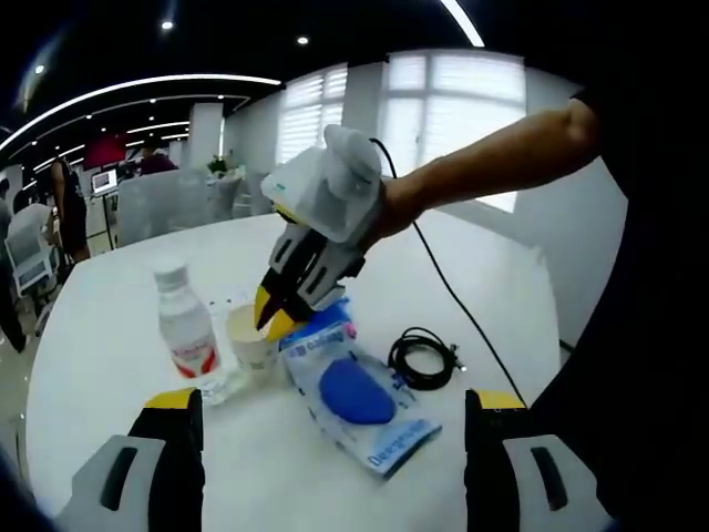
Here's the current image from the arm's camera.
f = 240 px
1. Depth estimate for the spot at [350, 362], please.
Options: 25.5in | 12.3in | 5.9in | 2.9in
12.3in
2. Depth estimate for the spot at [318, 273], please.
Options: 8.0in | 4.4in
8.0in
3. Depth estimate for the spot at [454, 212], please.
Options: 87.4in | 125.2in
87.4in
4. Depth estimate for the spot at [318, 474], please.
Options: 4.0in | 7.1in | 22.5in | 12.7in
7.1in
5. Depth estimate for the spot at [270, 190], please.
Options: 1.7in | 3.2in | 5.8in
5.8in
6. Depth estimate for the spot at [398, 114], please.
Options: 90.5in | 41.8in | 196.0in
90.5in
